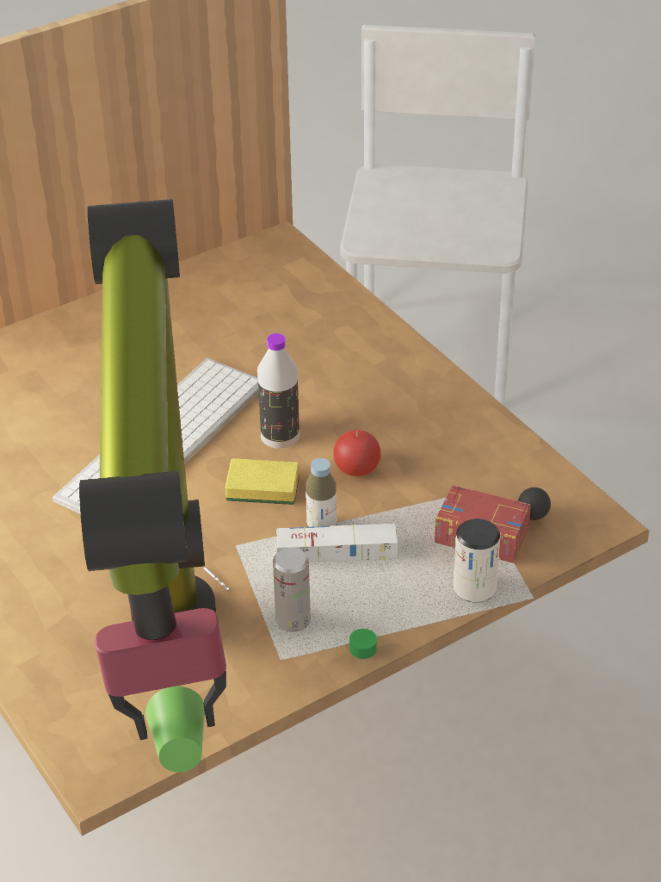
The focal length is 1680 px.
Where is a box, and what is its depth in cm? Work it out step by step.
Location: (342, 542)
Edges: (277, 546), (397, 541)
Span in pixels = √((397 − 277)² + (546 − 541)²) = 120 px
True span ≈ 18.8 cm
Distance = focal length × true span ÷ span in pixels = 1680 × 18.8 ÷ 120 = 263.2 cm
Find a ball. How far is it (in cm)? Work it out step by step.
Location: (536, 502)
Edges: (527, 488), (544, 516)
Span in pixels = √((544 − 527)² + (516 − 488)²) = 33 px
True span ≈ 5.2 cm
Distance = focal length × true span ÷ span in pixels = 1680 × 5.2 ÷ 33 = 264.7 cm
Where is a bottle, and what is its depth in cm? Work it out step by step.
Location: (321, 495)
Edges: (306, 492), (336, 492)
Span in pixels = 336 − 306 = 30 px
True span ≈ 4.6 cm
Distance = focal length × true span ÷ span in pixels = 1680 × 4.6 ÷ 30 = 257.6 cm
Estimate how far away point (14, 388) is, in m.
2.990
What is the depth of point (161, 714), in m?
1.931
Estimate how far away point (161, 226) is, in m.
2.063
